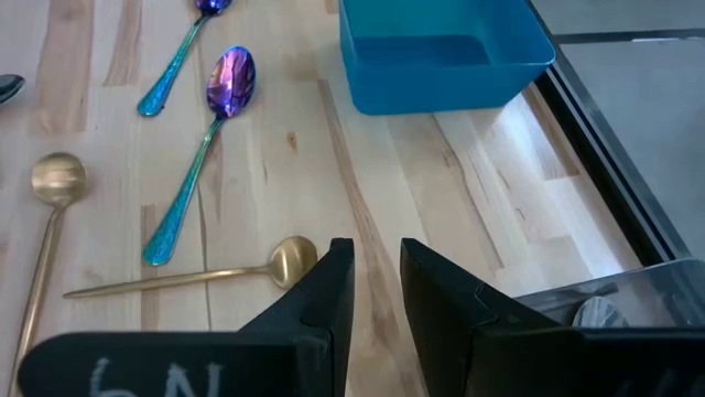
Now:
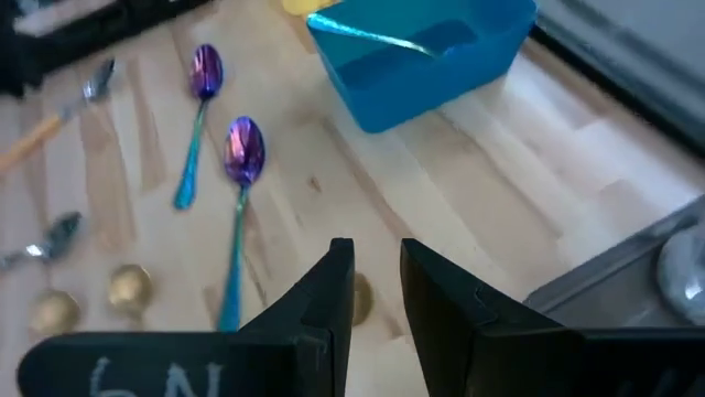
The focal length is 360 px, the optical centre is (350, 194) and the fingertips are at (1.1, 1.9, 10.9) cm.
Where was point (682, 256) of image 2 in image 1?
[596, 315]
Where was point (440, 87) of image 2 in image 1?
[440, 95]
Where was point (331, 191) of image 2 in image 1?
[306, 154]
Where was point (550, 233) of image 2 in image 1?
[495, 262]
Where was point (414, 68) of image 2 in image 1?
[424, 68]
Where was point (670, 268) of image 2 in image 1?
[583, 322]
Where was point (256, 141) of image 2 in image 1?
[247, 76]
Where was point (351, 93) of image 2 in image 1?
[359, 67]
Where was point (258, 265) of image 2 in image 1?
[209, 200]
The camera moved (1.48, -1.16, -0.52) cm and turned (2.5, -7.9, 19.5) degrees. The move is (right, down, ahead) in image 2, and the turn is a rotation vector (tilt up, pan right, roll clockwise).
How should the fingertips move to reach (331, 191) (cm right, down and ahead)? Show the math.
Same point in image 1: (306, 154)
Lens distortion: small
Corrected for the turn = (306, 154) rotated by (-2.5, 7.9, -19.5) degrees = (347, 178)
Disparity in x = 347 − 331 = 16 px
Pixels from centre = 347 − 350 = -3 px
Depth = (focal length × move right − pixels from centre × move ahead) / disparity = (360 × 1.48 − (-3) × (-0.52)) / 16 = (532.8 − 1.56) / 16 = 531.24 / 16 = 33.2 cm
Right of the camera = (x − centre x) × depth / focal length = (331 − 350) × 33.2 / 360 = -1.8 cm
Down from the camera = (y − centre y) × depth / focal length = (191 − 194) × 33.2 / 360 = -0.3 cm
From the fingertips = (right, down, depth) − fingertips = (-1.8, -0.3, 33.2) − (1.1, 1.9, 10.9) = (-2.9, -2.2, 22.3) cm
Between the fingers? no
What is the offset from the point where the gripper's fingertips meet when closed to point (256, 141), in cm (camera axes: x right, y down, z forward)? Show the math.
Same point in image 1: (247, 76)
Lens distortion: small
Corrected for the turn = (247, 76) rotated by (-2.5, 7.9, -19.5) degrees = (270, 128)
Disparity in x = 270 − 256 = 14 px
Pixels from centre = 270 − 350 = -80 px
Depth = (focal length × move right − pixels from centre × move ahead) / disparity = (360 × 1.48 − (-80) × (-0.52)) / 14 = (532.8 − 41.6) / 14 = 491.2 / 14 = 35.1 cm
Right of the camera = (x − centre x) × depth / focal length = (256 − 350) × 35.1 / 360 = -9.2 cm
Down from the camera = (y − centre y) × depth / focal length = (141 − 194) × 35.1 / 360 = -5.2 cm
From the fingertips = (right, down, depth) − fingertips = (-9.2, -5.2, 35.1) − (1.1, 1.9, 10.9) = (-10.3, -7.1, 24.2) cm
Between the fingers? no
